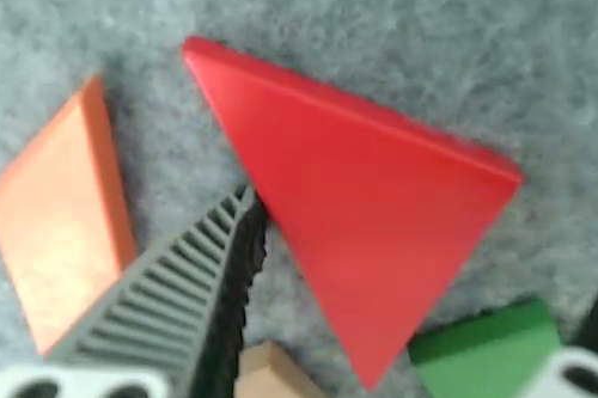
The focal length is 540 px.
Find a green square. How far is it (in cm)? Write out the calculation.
Position in the image: (476, 363)
Edges: (425, 384), (558, 342)
Size in the image = √((558 - 425)² + (384 - 342)²) = 139 px
Real size ≈ 3.3 cm
Distance = focal length × real size / size in the image = 540 × 3.3 / 139 = 12.8 cm
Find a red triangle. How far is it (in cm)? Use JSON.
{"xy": [383, 202], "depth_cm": 10.6}
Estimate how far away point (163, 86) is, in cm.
10.2
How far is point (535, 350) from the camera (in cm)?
12.8
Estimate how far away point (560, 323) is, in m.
0.136
